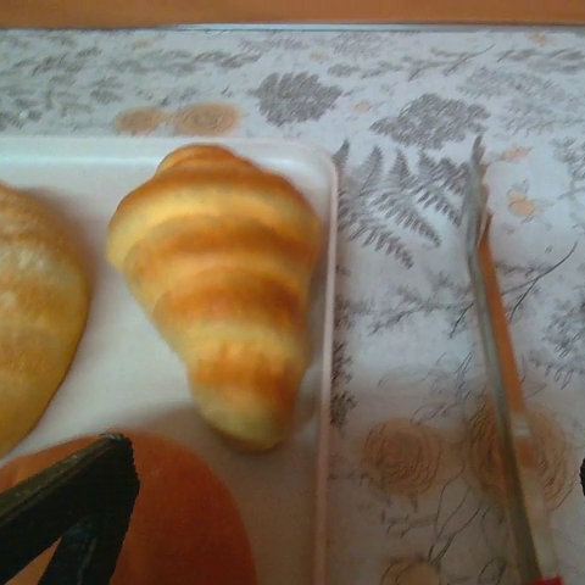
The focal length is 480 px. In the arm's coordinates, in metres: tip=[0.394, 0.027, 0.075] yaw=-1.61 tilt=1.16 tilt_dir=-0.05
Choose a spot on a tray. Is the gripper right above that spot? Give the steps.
Tray: pixel (126, 378)
Going straight down, the gripper lands at: (357, 537)
Offset right in the image ≈ -0.087 m
Offset up in the image ≈ 0.054 m
Image right, in the arm's axes = (cos(yaw), sin(yaw)) = (cos(-1.61), sin(-1.61)) = (-0.039, -0.999)
Image up, in the arm's axes = (-sin(yaw), cos(yaw)) = (0.999, -0.039)
Move = offset right × image right + offset up × image up = -0.087 × (-0.039, -0.999) + 0.054 × (0.999, -0.039) = (0.057, 0.085) m
Target = tip + move = (0.394, 0.027) + (0.057, 0.085) = (0.451, 0.112) m
Distance to move = √(0.057² + 0.085²) = 0.102 m
Lined up (within 0.02 m)? 0.102 ≥ 0.02, so no
